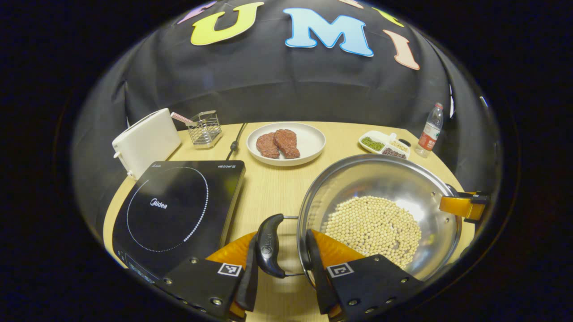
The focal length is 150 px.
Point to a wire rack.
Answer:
(204,129)

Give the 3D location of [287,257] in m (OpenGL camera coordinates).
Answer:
(0.002, -0.154, -0.165)

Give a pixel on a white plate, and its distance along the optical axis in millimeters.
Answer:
(309, 143), 395 millimeters

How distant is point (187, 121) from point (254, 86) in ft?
0.943

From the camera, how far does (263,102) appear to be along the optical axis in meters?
0.510

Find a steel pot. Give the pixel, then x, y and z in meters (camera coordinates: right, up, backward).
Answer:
[380,179], at (0.174, -0.033, -0.221)

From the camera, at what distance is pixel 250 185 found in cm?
28.4

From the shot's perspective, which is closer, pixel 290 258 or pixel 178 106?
pixel 290 258

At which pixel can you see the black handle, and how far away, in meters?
(268, 246), 0.105 meters

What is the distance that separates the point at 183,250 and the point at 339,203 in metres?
0.249

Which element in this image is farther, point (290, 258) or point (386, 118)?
point (386, 118)

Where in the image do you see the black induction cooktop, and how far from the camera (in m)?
[174, 205], 0.164 m

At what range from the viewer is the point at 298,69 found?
0.419 metres

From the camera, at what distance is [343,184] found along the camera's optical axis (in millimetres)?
214

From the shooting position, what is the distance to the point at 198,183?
0.677ft

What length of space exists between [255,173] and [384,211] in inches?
10.94

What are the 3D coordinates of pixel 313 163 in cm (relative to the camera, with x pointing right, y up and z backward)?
(6.4, -0.1, -33.1)

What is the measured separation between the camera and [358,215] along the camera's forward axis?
19.8 cm

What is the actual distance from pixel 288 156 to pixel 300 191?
0.103 m

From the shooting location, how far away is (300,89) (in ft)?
1.553

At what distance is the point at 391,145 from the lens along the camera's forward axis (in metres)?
0.349

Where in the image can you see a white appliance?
(145, 141)

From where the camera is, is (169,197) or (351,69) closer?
(169,197)
